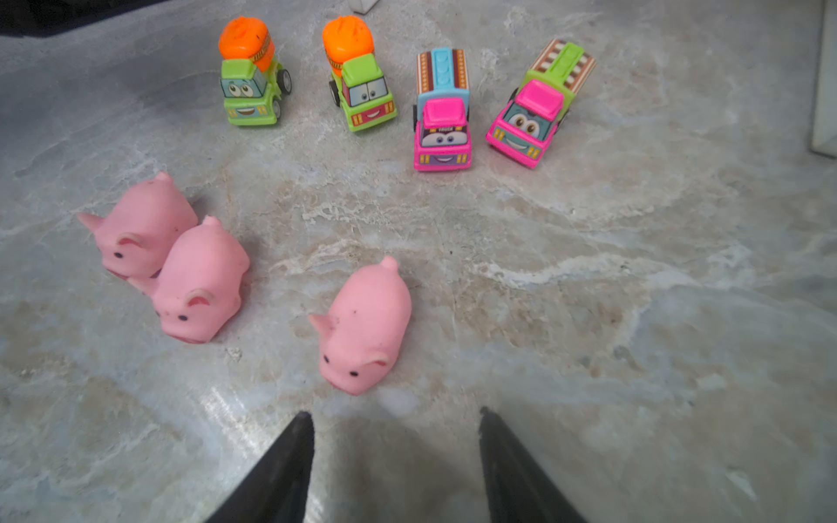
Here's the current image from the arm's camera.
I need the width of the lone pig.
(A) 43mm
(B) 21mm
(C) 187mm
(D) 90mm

A

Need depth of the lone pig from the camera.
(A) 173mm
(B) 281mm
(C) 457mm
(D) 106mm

D

